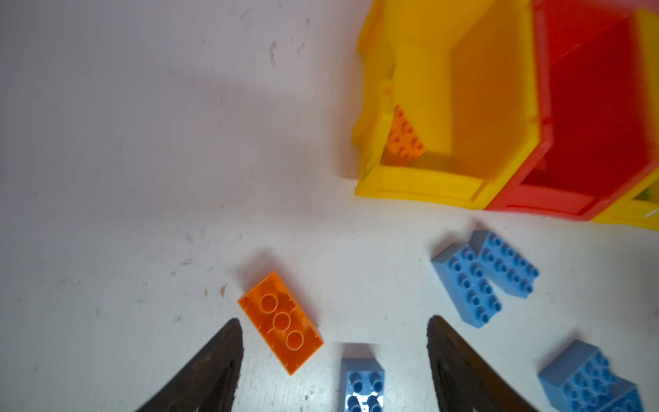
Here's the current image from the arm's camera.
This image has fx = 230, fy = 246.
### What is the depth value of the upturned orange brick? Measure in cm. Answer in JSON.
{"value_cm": 17.4}

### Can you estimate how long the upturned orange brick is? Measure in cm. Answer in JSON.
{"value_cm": 6.5}

